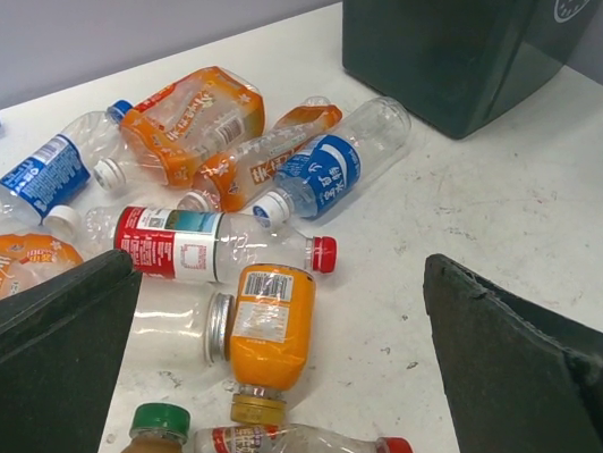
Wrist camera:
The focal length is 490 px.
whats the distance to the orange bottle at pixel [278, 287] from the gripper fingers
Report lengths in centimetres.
22.6 cm
